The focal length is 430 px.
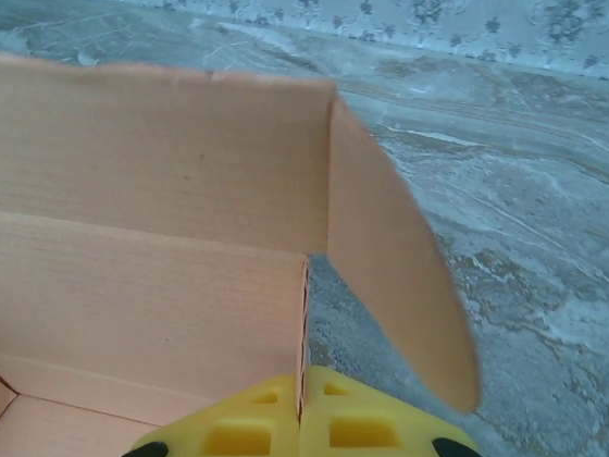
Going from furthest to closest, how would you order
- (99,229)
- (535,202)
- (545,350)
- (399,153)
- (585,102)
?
(585,102)
(399,153)
(535,202)
(545,350)
(99,229)

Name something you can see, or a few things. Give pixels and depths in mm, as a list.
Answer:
- box [128, 244]: 95 mm

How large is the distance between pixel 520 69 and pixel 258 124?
1.241ft

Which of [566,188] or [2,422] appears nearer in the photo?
[2,422]

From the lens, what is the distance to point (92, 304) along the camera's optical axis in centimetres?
11.8

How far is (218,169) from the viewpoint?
0.244 feet

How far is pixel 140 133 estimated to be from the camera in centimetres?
7.2

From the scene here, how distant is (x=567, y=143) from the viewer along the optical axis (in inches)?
12.09

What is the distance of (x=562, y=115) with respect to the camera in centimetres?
32.7

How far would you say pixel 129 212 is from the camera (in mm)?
87

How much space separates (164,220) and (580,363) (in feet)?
0.700

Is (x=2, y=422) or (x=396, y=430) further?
(x=2, y=422)

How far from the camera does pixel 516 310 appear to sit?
22.5 cm

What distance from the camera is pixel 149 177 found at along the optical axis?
7.9cm

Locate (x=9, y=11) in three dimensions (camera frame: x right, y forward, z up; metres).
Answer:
(-0.319, 0.449, 0.235)

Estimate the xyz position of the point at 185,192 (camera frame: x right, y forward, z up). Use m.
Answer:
(-0.023, 0.080, 0.007)

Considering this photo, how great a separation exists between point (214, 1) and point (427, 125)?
0.936 feet
